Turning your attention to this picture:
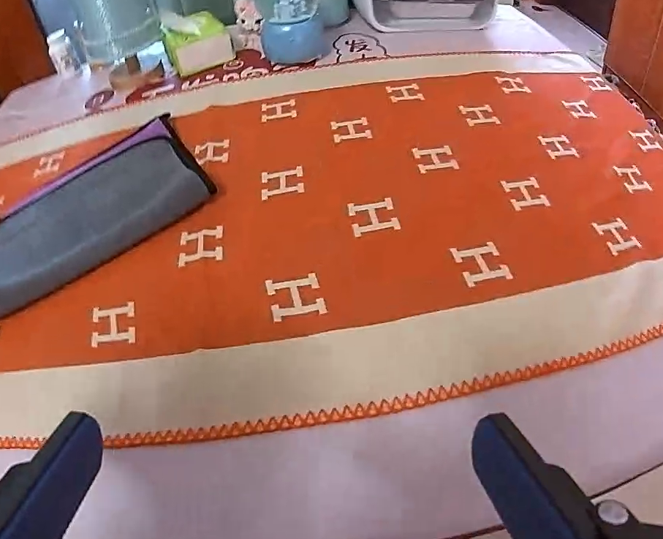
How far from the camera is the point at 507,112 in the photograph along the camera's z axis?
0.55 m

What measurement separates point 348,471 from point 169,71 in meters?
0.69

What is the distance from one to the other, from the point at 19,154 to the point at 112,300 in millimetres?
415

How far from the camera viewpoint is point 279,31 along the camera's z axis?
24.30 inches

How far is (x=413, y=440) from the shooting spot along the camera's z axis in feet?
1.02

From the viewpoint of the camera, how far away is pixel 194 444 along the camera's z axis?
315 mm

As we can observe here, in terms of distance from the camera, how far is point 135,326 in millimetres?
381

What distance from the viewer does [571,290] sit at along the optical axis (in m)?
0.38

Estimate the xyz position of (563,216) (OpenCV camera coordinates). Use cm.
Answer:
(25.1, -5.9, 43.5)

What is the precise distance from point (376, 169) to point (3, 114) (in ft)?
2.55

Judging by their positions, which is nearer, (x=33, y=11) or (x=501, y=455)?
(x=501, y=455)

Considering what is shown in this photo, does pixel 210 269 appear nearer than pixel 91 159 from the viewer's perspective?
Yes

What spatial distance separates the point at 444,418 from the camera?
32.1 cm

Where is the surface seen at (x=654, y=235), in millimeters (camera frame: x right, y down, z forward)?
(373, -42, 414)

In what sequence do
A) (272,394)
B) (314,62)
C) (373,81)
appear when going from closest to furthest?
(272,394) → (373,81) → (314,62)

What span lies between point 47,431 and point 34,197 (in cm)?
33.4

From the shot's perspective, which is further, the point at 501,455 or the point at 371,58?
the point at 371,58

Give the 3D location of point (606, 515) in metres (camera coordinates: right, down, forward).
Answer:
(0.059, 0.049, 0.070)

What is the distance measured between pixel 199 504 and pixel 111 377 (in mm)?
141

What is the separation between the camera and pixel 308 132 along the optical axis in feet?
1.76

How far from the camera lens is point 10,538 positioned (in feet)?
0.20

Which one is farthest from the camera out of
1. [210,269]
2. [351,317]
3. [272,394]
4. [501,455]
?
[210,269]

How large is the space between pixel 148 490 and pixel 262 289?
0.20m
